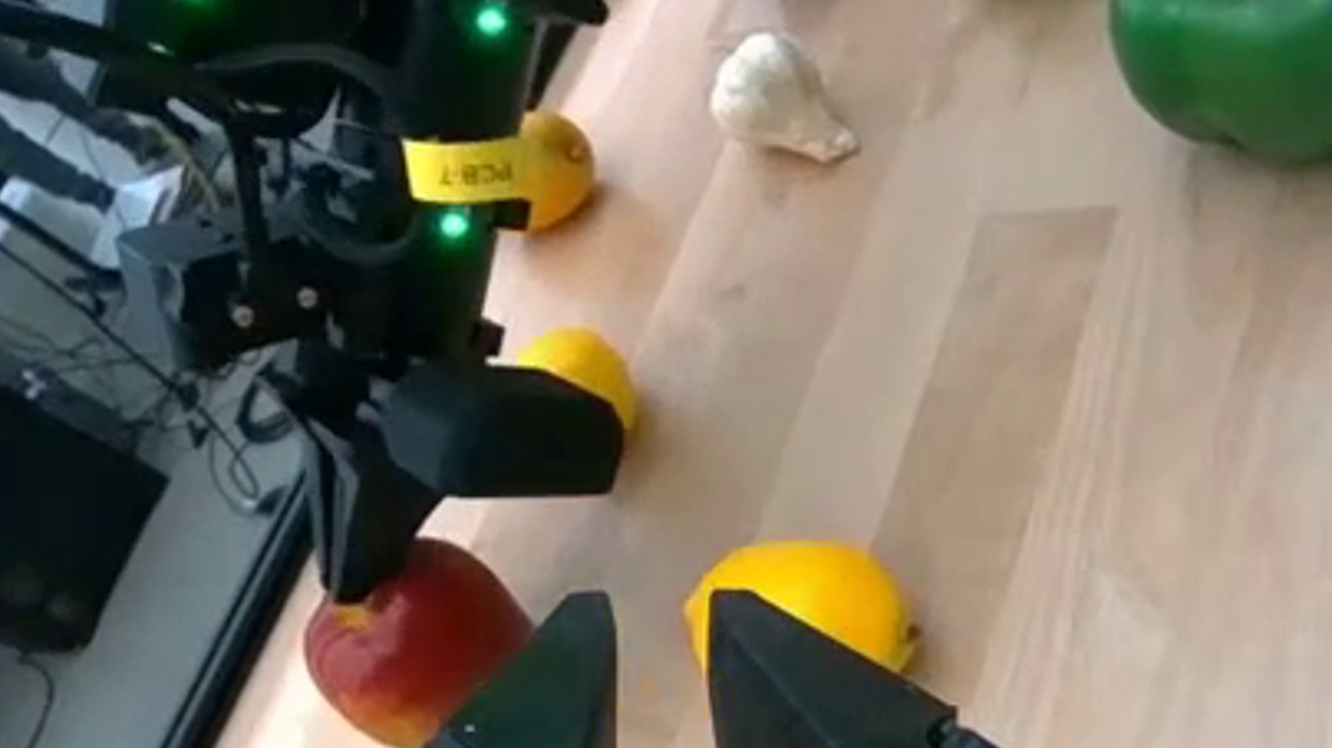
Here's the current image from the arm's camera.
The span of the garlic located at [766, 87] from edge to edge is four centimetres.
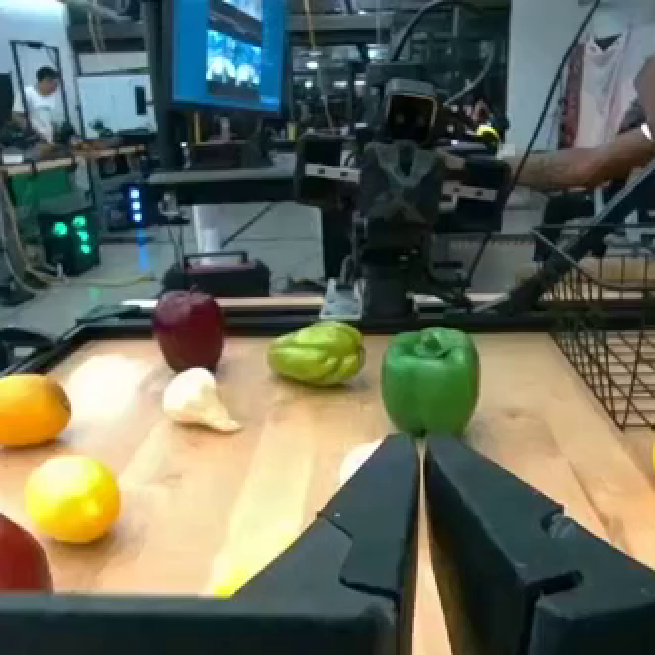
The span of the yellow lemon located at [72, 487] from edge to edge is six centimetres.
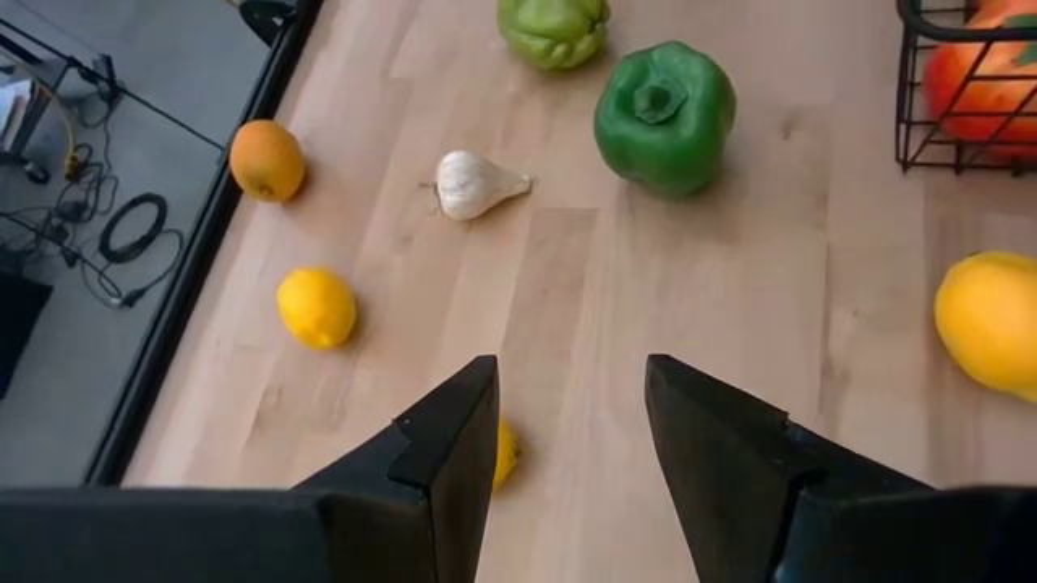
The span of the glossy green pepper located at [665, 114] from edge to edge is seven centimetres.
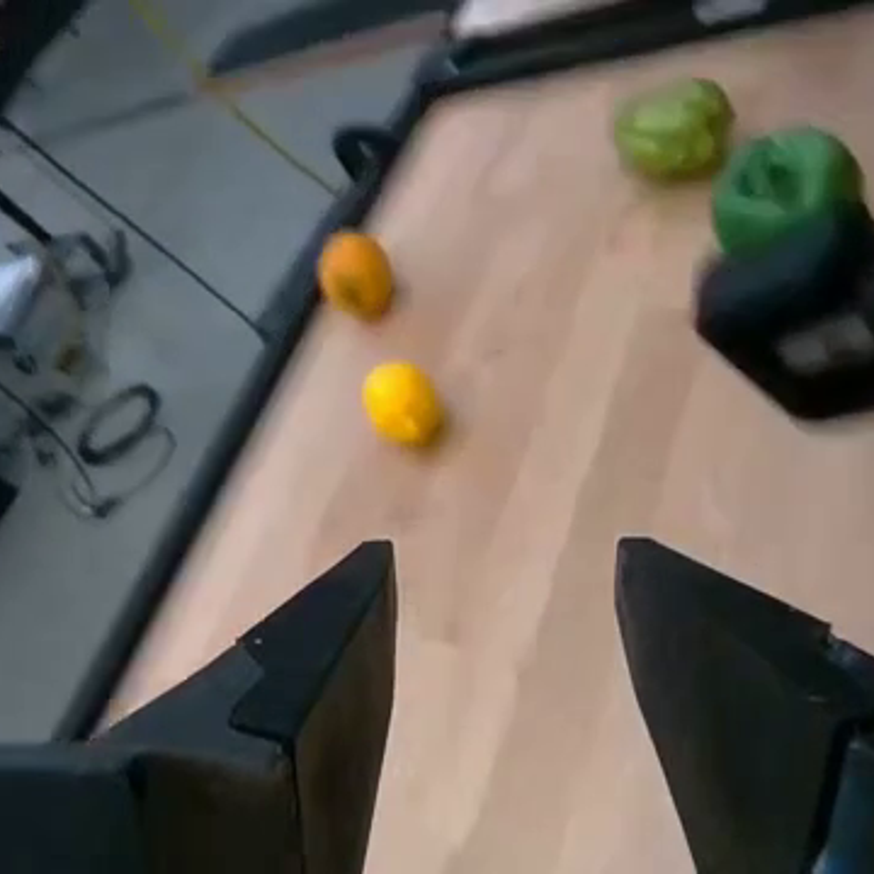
The span of the matt yellow lemon located at [401, 399] from edge to edge is five centimetres.
